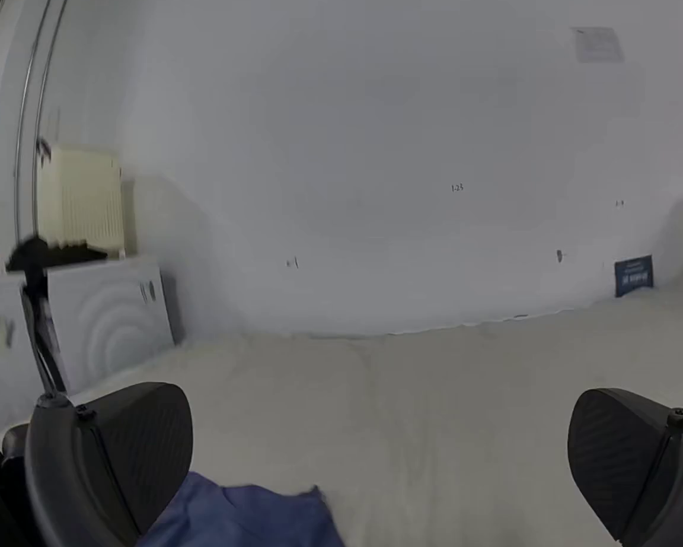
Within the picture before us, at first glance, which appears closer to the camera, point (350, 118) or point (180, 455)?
point (180, 455)

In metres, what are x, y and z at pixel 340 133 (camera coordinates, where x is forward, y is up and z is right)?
(1.163, 0.510, -0.011)

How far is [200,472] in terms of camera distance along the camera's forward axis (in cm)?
47.0

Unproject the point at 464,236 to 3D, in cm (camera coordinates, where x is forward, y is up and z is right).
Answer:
(109.8, 12.1, 42.0)

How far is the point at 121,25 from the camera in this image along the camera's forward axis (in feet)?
4.664

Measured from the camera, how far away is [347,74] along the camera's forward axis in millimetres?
1117

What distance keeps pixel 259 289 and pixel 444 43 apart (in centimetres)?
119.8

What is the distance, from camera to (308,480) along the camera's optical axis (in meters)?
0.448

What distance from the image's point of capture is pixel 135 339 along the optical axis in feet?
3.844

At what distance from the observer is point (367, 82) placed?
1.103 meters

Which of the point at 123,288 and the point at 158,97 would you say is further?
the point at 158,97

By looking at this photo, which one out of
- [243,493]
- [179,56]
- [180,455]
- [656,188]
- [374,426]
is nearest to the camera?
[180,455]

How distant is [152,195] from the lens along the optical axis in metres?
1.469

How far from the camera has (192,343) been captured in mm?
1198

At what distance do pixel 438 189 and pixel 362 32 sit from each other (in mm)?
691

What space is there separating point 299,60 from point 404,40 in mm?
429

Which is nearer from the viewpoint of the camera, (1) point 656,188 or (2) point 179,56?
(1) point 656,188

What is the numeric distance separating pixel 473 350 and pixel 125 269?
124.0 cm

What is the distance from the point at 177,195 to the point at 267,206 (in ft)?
1.602

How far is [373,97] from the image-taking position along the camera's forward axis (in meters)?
1.108

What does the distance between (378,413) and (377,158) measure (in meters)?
0.859

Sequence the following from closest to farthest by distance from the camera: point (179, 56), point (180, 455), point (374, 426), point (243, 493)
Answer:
point (180, 455) → point (243, 493) → point (374, 426) → point (179, 56)

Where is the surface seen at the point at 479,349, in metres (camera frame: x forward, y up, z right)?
(0.825, -0.209, 0.352)
